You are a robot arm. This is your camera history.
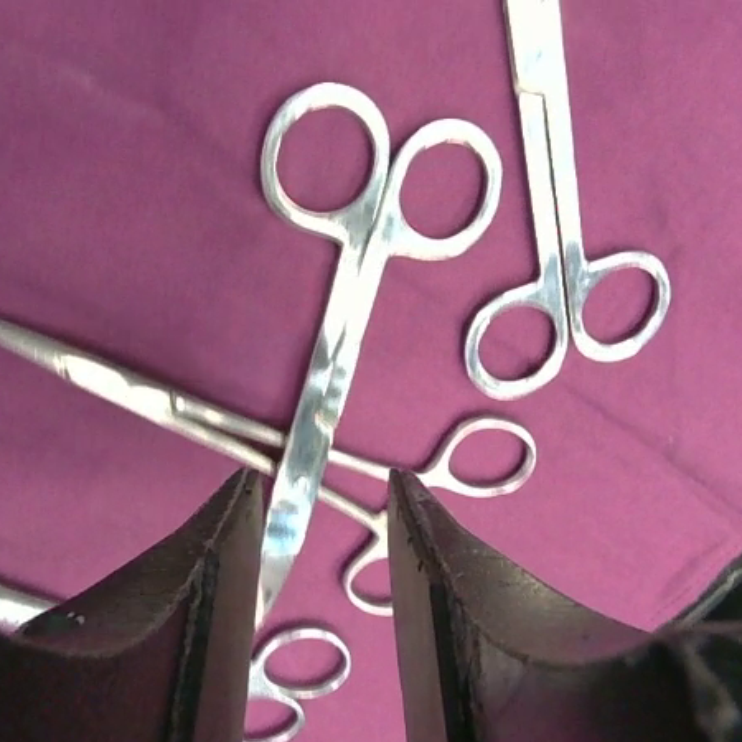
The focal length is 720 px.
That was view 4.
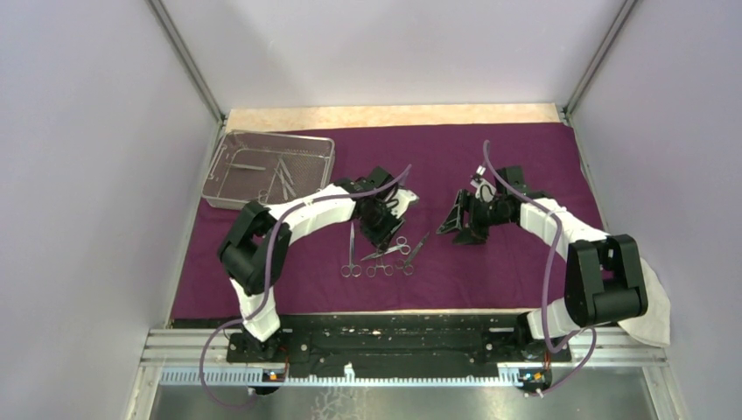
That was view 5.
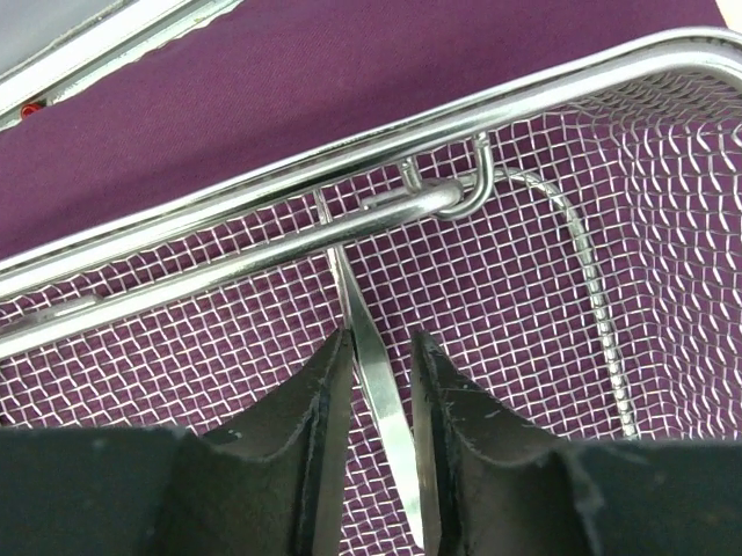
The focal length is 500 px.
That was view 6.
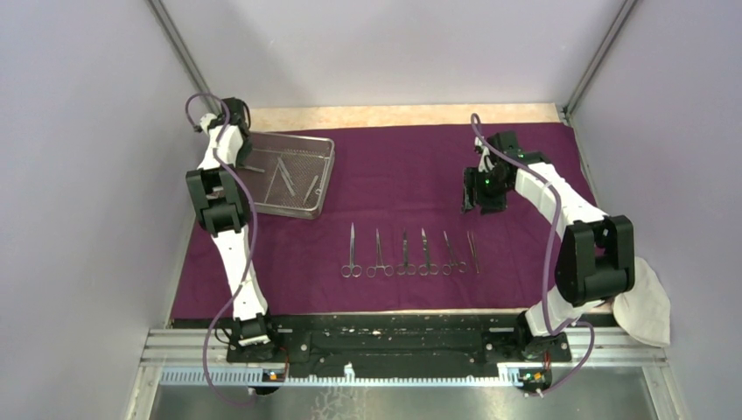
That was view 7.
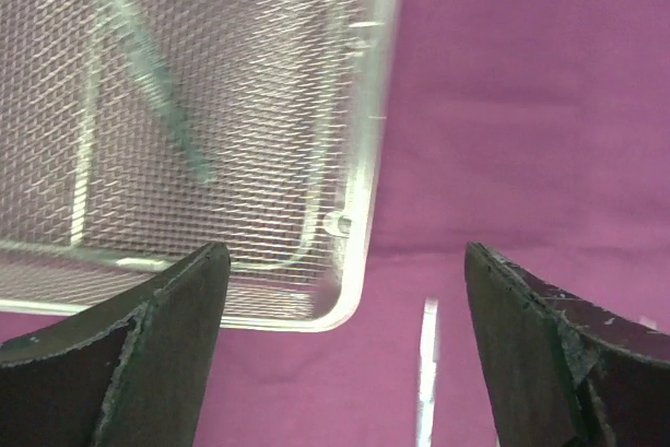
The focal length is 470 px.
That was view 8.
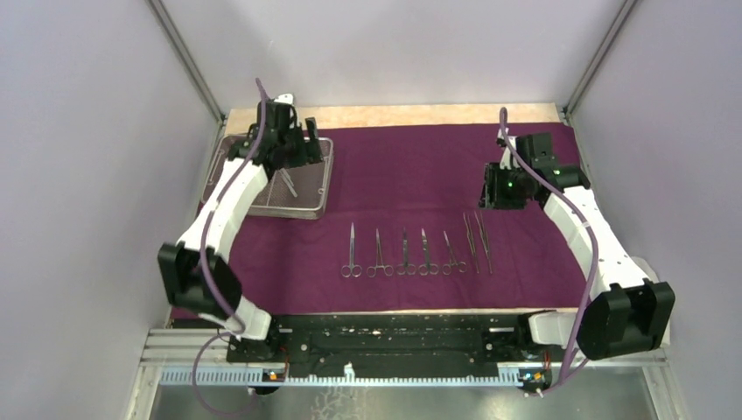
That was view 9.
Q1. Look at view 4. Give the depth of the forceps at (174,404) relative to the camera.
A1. Around 163 millimetres

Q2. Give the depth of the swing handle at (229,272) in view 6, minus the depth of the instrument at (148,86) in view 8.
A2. -221 millimetres

